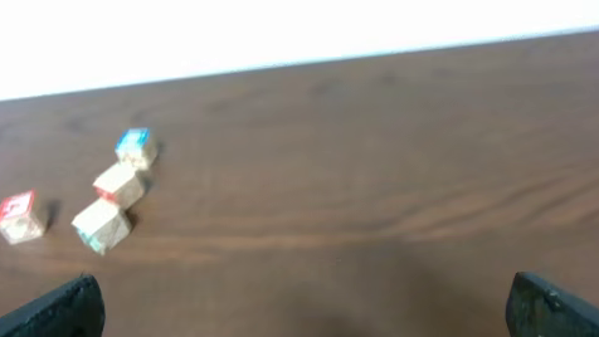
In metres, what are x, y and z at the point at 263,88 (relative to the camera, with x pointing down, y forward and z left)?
(-0.109, 0.555, 0.049)

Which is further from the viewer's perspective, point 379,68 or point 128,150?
point 379,68

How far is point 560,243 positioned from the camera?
0.315 meters

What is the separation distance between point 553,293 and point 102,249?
354mm

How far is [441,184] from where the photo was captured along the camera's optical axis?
14.90 inches

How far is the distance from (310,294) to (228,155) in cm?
19.8

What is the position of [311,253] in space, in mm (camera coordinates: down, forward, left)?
(69, 334, -10)

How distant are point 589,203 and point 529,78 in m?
0.218

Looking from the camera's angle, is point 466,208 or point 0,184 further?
point 0,184

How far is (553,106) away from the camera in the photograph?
454 millimetres

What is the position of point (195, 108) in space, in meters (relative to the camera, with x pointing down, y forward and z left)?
(-0.078, 0.531, 0.136)

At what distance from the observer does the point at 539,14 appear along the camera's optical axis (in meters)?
0.554

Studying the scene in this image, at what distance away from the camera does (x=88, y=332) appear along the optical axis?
91mm

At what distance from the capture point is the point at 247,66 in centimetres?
58.4

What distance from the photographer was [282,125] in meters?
0.482

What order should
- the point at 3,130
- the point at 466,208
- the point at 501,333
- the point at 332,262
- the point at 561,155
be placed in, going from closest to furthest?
1. the point at 501,333
2. the point at 332,262
3. the point at 466,208
4. the point at 561,155
5. the point at 3,130

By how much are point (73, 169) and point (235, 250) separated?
242 millimetres

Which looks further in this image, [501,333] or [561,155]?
[561,155]

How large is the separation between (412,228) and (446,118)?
0.559ft

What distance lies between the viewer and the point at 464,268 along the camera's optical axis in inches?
12.10

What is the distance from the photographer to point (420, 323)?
0.278 meters

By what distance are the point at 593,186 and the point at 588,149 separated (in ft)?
0.184

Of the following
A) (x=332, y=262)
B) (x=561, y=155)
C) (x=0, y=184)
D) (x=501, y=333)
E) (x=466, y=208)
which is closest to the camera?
(x=501, y=333)
